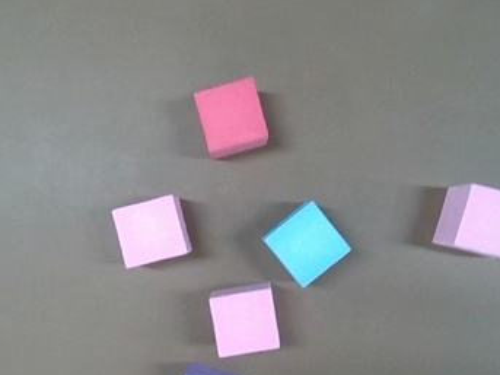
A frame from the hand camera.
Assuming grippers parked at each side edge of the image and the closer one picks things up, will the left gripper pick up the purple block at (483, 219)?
No.
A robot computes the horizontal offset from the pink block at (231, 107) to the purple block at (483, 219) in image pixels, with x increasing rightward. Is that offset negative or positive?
Positive.
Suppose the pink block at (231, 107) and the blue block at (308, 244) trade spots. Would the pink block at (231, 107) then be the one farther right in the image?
Yes.
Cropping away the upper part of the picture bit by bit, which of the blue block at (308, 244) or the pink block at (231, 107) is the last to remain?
The blue block.
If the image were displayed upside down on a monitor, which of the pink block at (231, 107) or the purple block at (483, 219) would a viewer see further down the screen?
The pink block.
